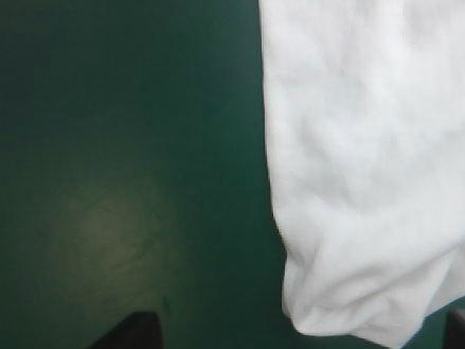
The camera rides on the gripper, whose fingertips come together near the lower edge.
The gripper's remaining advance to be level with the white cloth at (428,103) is 11 cm.
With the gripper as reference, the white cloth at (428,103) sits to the right.
